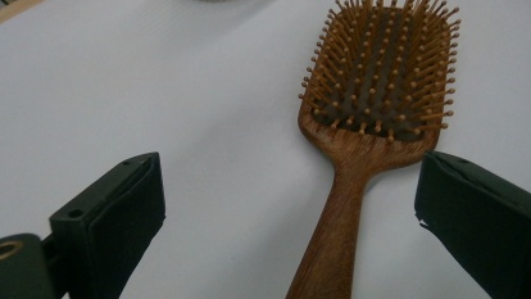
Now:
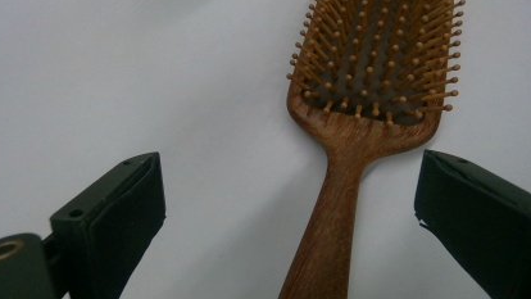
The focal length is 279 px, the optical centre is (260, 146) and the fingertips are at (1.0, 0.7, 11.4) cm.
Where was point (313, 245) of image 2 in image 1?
[320, 248]
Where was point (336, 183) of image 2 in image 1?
[341, 192]
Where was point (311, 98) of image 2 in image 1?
[319, 115]
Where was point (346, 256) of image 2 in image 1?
[350, 259]
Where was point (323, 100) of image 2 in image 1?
[331, 118]
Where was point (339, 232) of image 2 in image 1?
[343, 237]
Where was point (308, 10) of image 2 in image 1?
[319, 40]
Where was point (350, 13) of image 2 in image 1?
[356, 42]
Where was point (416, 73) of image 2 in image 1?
[414, 95]
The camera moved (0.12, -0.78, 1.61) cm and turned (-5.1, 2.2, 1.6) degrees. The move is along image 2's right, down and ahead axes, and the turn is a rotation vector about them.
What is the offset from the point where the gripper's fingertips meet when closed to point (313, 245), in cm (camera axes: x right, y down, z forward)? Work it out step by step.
In image 1: (320, 248)
Lens distortion: small
Without the rotation = (320, 248) rotated by (5.1, -2.2, -1.6) degrees = (310, 219)
Disparity in y = 219 − 245 = -26 px
Pixels from centre = 219 − 146 = 73 px
Depth = (focal length × move down − pixels from centre × move ahead) / disparity = (279 × (-0.78) − 73 × 1.61) / (-26) = (-217.62 − 117.53) / (-26) = -335.15 / (-26) = 12.9 cm
Right of the camera = (x − centre x) × depth / focal length = (313 − 260) × 12.9 / 279 = 2.5 cm
Down from the camera = (y − centre y) × depth / focal length = (245 − 146) × 12.9 / 279 = 4.6 cm
Offset = (right, down, depth) − fingertips = (2.5, 4.6, 12.9) − (1.0, 0.7, 11.4) = (1.5, 3.9, 1.5) cm
Would the fingertips close on that exact spot? no
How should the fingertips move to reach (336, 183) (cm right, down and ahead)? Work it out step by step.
In image 1: (341, 192)
Lens distortion: small
Without the rotation = (341, 192) rotated by (5.1, -2.2, -1.6) degrees = (330, 164)
Disparity in y = 164 − 183 = -19 px
Pixels from centre = 164 − 146 = 18 px
Depth = (focal length × move down − pixels from centre × move ahead) / disparity = (279 × (-0.78) − 18 × 1.61) / (-19) = (-217.62 − 28.98) / (-19) = -246.6 / (-19) = 13.0 cm
Right of the camera = (x − centre x) × depth / focal length = (336 − 260) × 13.0 / 279 = 3.5 cm
Down from the camera = (y − centre y) × depth / focal length = (183 − 146) × 13.0 / 279 = 1.7 cm
Offset = (right, down, depth) − fingertips = (3.5, 1.7, 13.0) − (1.0, 0.7, 11.4) = (2.5, 1.0, 1.6) cm
Would the fingertips close on that exact spot? maybe
